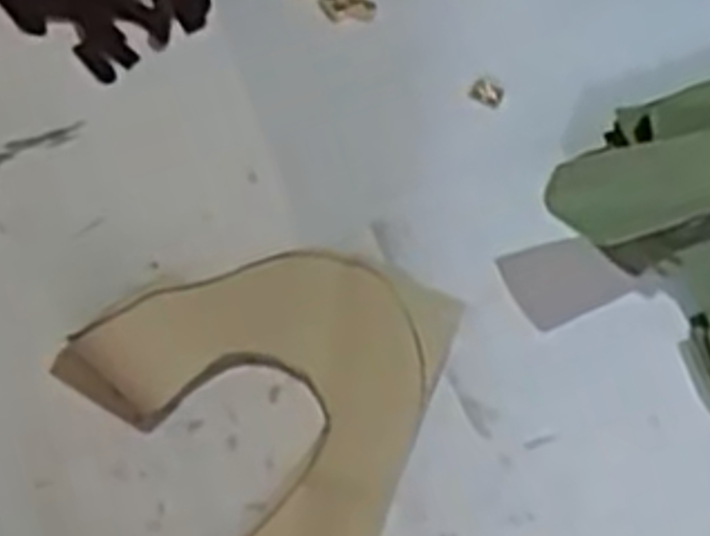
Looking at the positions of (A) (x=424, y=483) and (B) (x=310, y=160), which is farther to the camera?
(B) (x=310, y=160)

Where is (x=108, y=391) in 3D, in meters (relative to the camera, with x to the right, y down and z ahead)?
(-0.114, 0.057, 0.648)

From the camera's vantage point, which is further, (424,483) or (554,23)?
(554,23)

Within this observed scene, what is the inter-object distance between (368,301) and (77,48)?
20.9 centimetres

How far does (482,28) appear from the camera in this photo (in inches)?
30.12

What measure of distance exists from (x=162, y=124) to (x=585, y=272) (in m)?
0.224

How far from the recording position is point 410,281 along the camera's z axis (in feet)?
2.272

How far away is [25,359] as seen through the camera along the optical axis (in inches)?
25.70

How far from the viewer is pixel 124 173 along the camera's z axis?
704mm

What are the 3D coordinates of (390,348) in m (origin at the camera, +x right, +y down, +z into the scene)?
(0.017, 0.038, 0.676)

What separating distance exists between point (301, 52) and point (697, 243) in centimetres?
22.4

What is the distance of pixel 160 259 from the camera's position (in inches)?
27.04

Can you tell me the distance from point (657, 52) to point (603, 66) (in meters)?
0.029

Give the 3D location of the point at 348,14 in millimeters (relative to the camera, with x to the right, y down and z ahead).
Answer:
(-4, -136, 767)

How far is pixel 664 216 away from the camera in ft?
2.159

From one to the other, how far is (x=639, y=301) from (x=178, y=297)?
0.222 metres

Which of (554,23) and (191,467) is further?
(554,23)

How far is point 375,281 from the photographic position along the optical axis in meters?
0.692

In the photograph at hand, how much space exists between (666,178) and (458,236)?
10.4 centimetres

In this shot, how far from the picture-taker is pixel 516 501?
0.647m

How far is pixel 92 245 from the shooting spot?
0.689 meters
